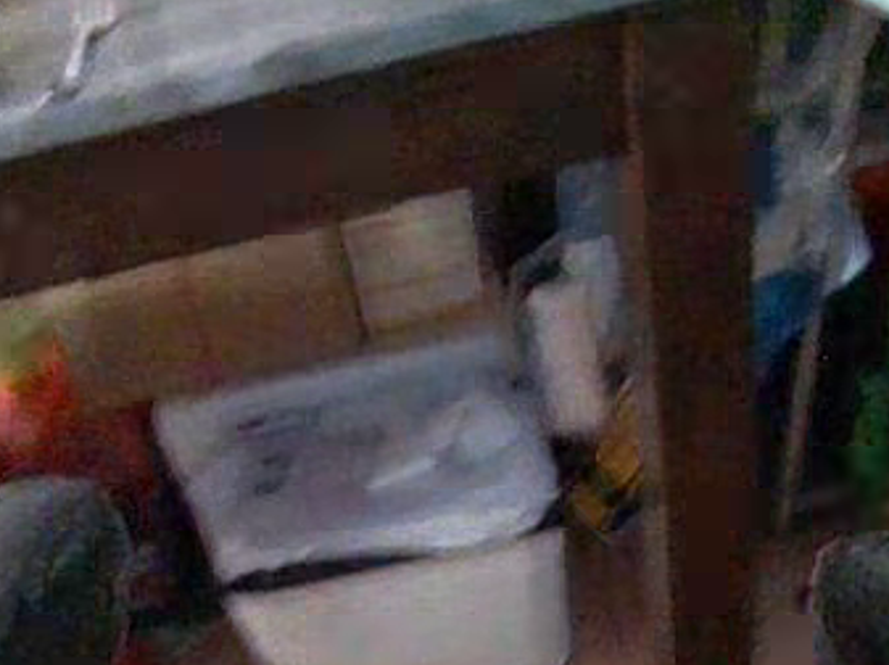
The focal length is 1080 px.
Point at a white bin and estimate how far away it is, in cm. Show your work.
Pixel: (462, 621)
Edge pixels: (217, 574), (551, 498)
Apparent span = sqrt((551 - 217)^2 + (574 - 498)^2) = 343 px
Actual span: about 29.8 cm
Depth = focal length * actual span / apparent span = 1080 * 29.8 / 343 = 93.8 cm
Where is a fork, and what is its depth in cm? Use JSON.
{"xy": [106, 19], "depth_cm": 58.9}
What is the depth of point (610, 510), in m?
1.129
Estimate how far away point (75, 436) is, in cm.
115.9
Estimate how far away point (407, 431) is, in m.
1.001
